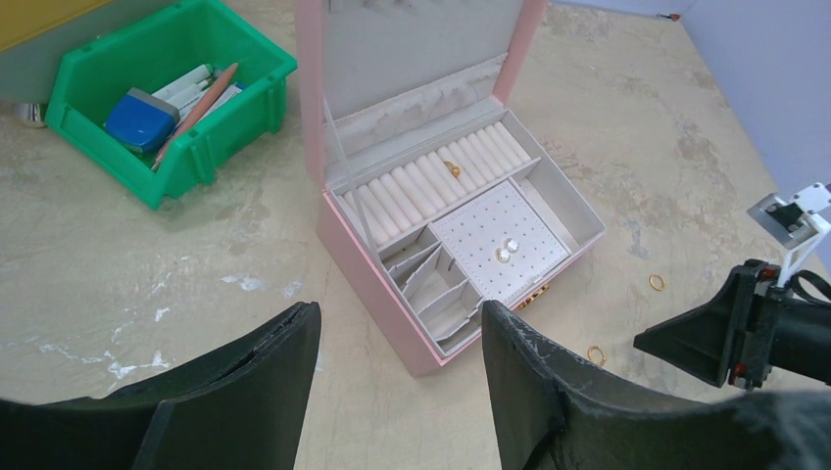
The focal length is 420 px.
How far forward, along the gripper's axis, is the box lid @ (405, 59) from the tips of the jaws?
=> Roughly 9.5in.
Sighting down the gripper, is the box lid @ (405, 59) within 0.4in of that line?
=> No.
